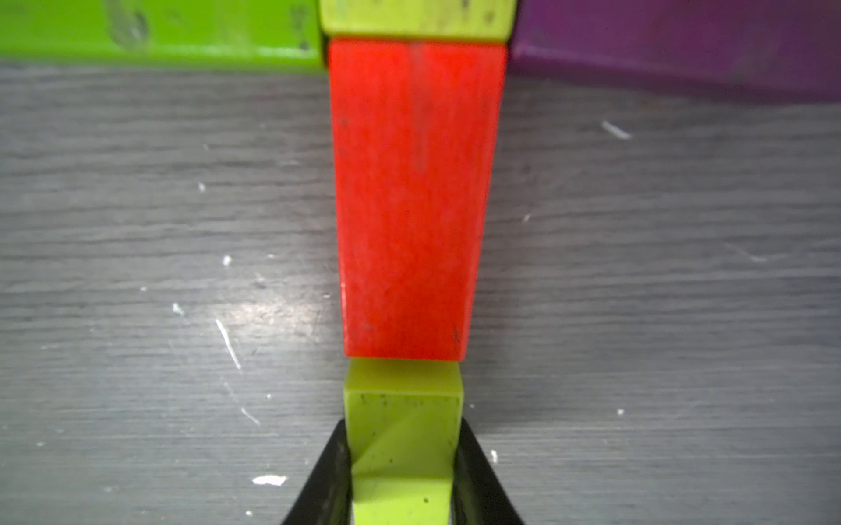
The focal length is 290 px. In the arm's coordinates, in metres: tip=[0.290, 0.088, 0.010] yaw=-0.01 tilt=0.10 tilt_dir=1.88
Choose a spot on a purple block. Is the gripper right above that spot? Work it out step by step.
Purple block: pixel (734, 50)
Going straight down, the gripper lands at: (408, 432)
Gap right in the picture ≈ 0.053 m
Gap up in the picture ≈ 0.095 m
Picture right, in the arm's axes = (cos(yaw), sin(yaw)) = (cos(-0.01), sin(-0.01)) = (1.000, -0.010)
Picture up, in the arm's axes = (-sin(yaw), cos(yaw)) = (0.010, 1.000)
Move = gap right × picture right + gap up × picture up = 0.053 × (1.000, -0.010) + 0.095 × (0.010, 1.000) = (0.054, 0.094) m
Goal = tip + move = (0.290, 0.088) + (0.054, 0.094) = (0.344, 0.182) m
Distance to move = √(0.054² + 0.094²) = 0.108 m
Lined up (within 0.02 m)? 0.108 ≥ 0.02, so no
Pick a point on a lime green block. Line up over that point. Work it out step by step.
Lime green block: pixel (404, 398)
Going straight down, the gripper lands at: (408, 432)
Gap right in the picture ≈ 0.000 m
Gap up in the picture ≈ 0.028 m
Picture right, in the arm's axes = (cos(yaw), sin(yaw)) = (cos(-0.01), sin(-0.01)) = (1.000, -0.010)
Picture up, in the arm's axes = (-sin(yaw), cos(yaw)) = (0.010, 1.000)
Move = gap right × picture right + gap up × picture up = 0.000 × (1.000, -0.010) + 0.028 × (0.010, 1.000) = (0.000, 0.028) m
Goal = tip + move = (0.290, 0.088) + (0.000, 0.028) = (0.290, 0.116) m
Distance to move = √(0.000² + 0.028²) = 0.028 m
Lined up already (within 0.02 m)? 0.028 ≥ 0.02, so no
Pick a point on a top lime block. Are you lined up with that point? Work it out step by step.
Top lime block: pixel (232, 33)
Going straight down, the gripper lands at: (408, 432)
Gap right in the picture ≈ -0.029 m
Gap up in the picture ≈ 0.097 m
Picture right, in the arm's axes = (cos(yaw), sin(yaw)) = (cos(-0.01), sin(-0.01)) = (1.000, -0.010)
Picture up, in the arm's axes = (-sin(yaw), cos(yaw)) = (0.010, 1.000)
Move = gap right × picture right + gap up × picture up = -0.029 × (1.000, -0.010) + 0.097 × (0.010, 1.000) = (-0.028, 0.097) m
Goal = tip + move = (0.290, 0.088) + (-0.028, 0.097) = (0.262, 0.185) m
Distance to move = √((-0.028)² + 0.097²) = 0.101 m
Lined up (within 0.02 m)? 0.101 ≥ 0.02, so no
